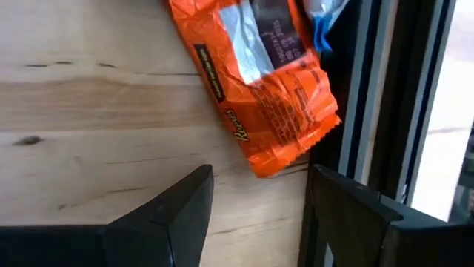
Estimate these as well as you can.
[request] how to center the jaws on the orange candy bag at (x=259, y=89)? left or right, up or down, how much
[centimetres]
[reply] Left 0.4 centimeters; up 3.9 centimeters
